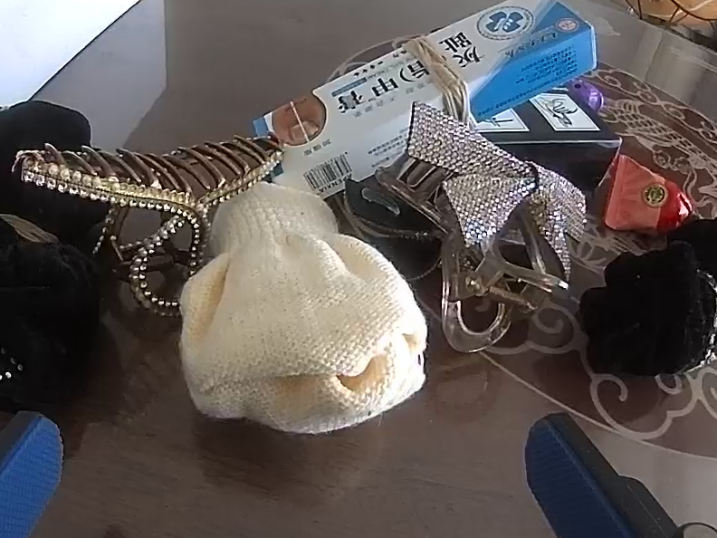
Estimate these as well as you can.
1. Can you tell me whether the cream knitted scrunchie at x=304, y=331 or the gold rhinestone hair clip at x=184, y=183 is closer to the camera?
The closer one is the cream knitted scrunchie.
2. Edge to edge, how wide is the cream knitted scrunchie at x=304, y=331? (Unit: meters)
About 0.074 meters.
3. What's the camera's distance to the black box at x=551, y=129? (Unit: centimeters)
Depth: 26.9 centimeters.
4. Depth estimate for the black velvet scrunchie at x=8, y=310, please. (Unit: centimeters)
17.2 centimeters or so.
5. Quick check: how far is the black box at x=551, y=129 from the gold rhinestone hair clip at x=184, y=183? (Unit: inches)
Close to 7.5 inches.
